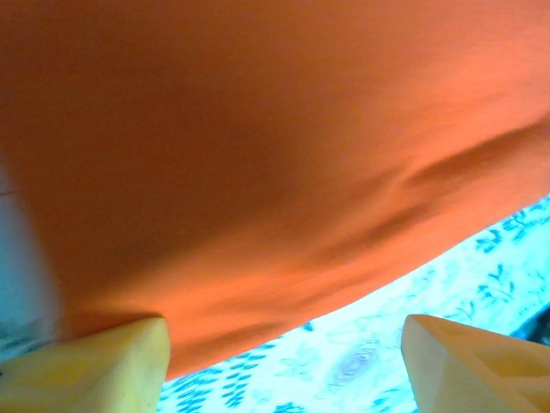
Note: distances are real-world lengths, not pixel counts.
measured distance point (200, 213) to point (426, 353)	2.6 inches
measured distance point (152, 263) to point (94, 227)	0.7 inches
measured distance point (313, 38) to point (352, 243)	2.9 inches
closer to viewer point (352, 243) vs point (313, 38)	point (313, 38)
camera range to point (200, 213)	3.6 inches
